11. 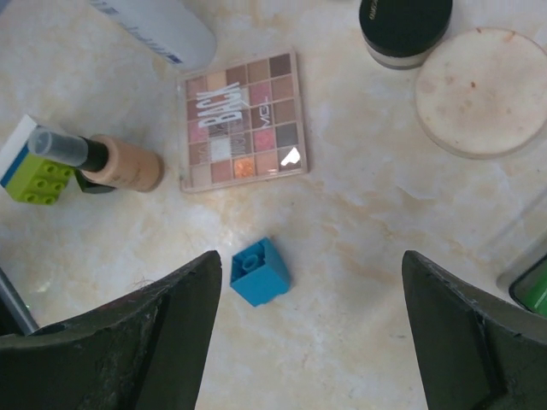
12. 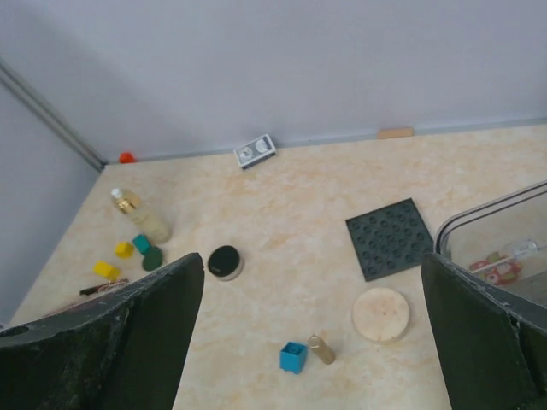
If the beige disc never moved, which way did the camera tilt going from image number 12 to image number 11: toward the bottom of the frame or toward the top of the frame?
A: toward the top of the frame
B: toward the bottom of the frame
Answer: B
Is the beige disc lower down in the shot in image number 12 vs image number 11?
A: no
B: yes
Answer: B
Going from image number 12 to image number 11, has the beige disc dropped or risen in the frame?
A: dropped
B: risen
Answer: B
